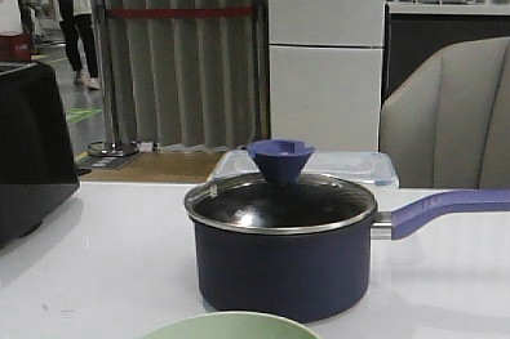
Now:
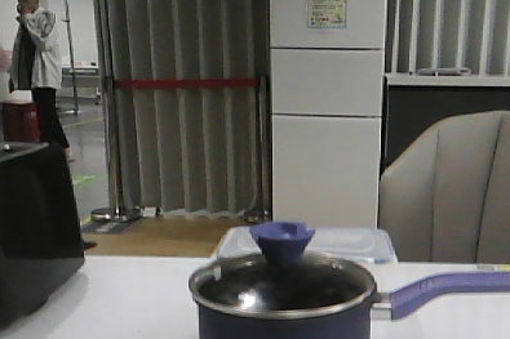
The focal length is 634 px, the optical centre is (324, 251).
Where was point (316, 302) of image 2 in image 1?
[315, 219]
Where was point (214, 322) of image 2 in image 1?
[211, 239]
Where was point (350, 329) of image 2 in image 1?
[350, 247]
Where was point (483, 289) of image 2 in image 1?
[486, 206]
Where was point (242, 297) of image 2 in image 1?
[239, 214]
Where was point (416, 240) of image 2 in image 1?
[417, 169]
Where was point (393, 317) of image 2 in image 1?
[393, 236]
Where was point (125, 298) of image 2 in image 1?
[122, 221]
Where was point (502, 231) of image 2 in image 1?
[505, 161]
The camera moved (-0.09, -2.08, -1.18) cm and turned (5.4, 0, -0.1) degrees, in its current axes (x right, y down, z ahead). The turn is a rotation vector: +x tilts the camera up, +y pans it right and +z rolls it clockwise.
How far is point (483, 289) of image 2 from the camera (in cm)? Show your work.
Same point in image 1: (486, 206)
Lens distortion: small
With the camera's turn undone = (486, 206) rotated by (-5.4, 0, 0.1) degrees = (486, 266)
Disparity in y = 266 - 289 = -23 px
Pixels from centre = 266 - 251 = 15 px
Depth = (focal length × move down - pixels from centre × move ahead) / disparity = (634 × (-2.08) - 15 × (-1.18)) / (-23) = (-1318.72 - (-17.7)) / (-23) = -1301.02 / (-23) = 56.6 cm
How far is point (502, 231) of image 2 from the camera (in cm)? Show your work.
Same point in image 1: (505, 161)
Lens distortion: small
With the camera's turn undone = (505, 161) rotated by (-5.4, 0, 0.1) degrees = (504, 222)
Disparity in y = 222 - 231 = -9 px, too small to triangulate
Estimated depth ≈ 157.5 cm
